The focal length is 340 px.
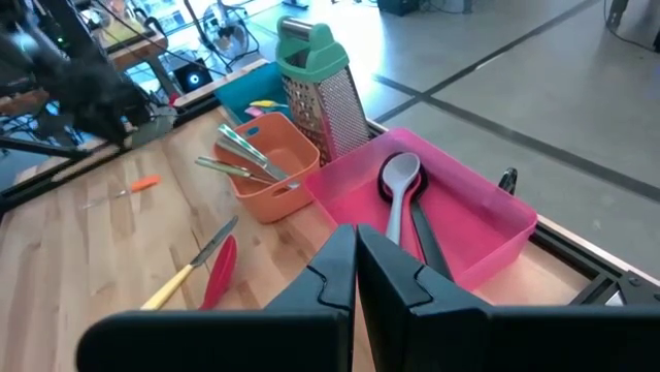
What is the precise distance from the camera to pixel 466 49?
261.5cm

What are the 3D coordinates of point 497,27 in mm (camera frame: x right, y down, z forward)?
(1400, -1298, 2761)

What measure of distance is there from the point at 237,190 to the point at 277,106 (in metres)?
0.327

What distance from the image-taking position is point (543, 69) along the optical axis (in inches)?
85.73

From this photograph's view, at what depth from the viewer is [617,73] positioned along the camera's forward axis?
6.486 feet

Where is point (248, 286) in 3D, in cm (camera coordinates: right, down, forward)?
(-11.2, 14.1, 46.4)

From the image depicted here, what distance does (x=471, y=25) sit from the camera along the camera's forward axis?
9.509 ft

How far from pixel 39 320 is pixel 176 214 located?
0.807ft

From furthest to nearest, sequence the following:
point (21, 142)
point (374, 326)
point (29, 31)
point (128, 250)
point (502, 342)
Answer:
point (21, 142) > point (128, 250) > point (29, 31) > point (374, 326) > point (502, 342)

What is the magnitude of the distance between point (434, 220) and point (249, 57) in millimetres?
3498

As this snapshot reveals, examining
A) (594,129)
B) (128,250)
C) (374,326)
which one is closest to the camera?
(374,326)

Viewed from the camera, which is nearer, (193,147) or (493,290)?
(493,290)

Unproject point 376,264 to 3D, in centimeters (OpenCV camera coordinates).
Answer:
(1.1, 1.9, 8.0)

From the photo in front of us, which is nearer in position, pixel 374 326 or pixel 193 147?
pixel 374 326

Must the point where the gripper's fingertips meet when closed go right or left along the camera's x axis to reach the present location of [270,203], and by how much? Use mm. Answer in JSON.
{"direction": "left", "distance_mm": 97}

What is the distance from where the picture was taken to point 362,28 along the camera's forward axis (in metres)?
3.466

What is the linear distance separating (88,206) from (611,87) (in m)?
2.508

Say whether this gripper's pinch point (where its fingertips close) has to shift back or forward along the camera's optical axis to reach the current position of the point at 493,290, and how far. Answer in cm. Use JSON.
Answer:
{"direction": "forward", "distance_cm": 27.1}

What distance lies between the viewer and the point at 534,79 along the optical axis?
2126 mm

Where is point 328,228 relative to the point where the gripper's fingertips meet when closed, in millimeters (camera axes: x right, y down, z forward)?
(-11, 48, 396)

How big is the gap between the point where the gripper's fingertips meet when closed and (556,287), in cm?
36.4

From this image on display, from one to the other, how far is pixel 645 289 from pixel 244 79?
0.826 metres

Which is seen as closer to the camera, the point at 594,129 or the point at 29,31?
the point at 29,31

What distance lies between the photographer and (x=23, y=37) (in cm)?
45.4

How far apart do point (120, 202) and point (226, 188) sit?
24.3 cm

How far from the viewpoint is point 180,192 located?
66.0 cm

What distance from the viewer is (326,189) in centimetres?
52.8
